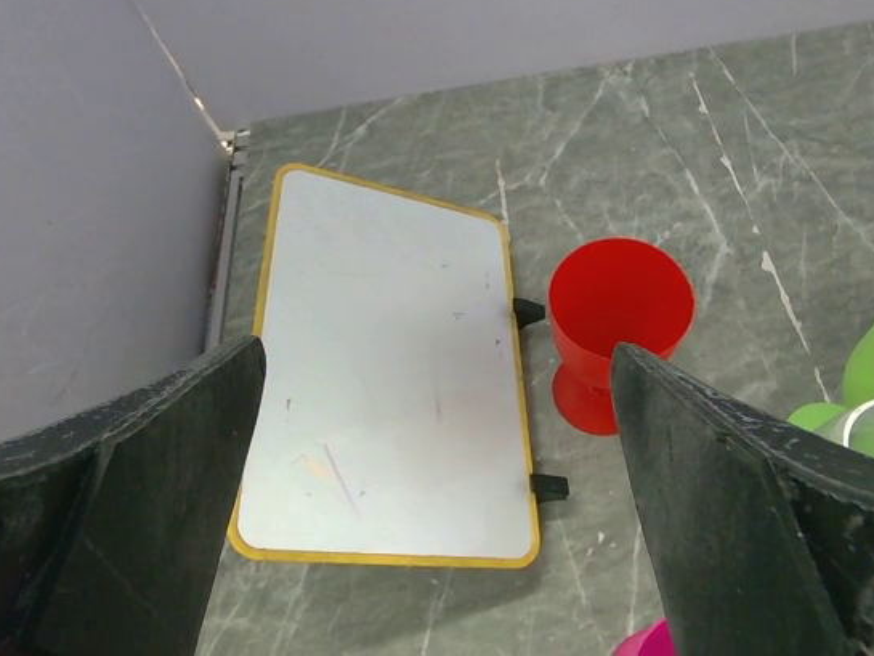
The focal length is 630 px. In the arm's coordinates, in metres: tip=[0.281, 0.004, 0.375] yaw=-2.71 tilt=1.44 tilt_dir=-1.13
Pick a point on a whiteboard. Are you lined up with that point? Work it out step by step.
Whiteboard: at (390, 456)
Going straight down, the gripper lands at: (511, 562)
Gap right in the image ≈ -0.076 m
Gap up in the image ≈ 0.060 m
Image right, in the arm's axes = (cos(yaw), sin(yaw)) = (cos(-2.71), sin(-2.71)) = (-0.908, -0.418)
Image up, in the arm's axes = (-sin(yaw), cos(yaw)) = (0.418, -0.908)
Move = gap right × image right + gap up × image up = -0.076 × (-0.908, -0.418) + 0.060 × (0.418, -0.908) = (0.094, -0.023) m
New position = tip + move = (0.281, 0.004) + (0.094, -0.023) = (0.375, -0.019) m
Distance to move = √(0.094² + (-0.023)²) = 0.097 m
Lined up (within 0.02 m)? 0.097 ≥ 0.02, so no
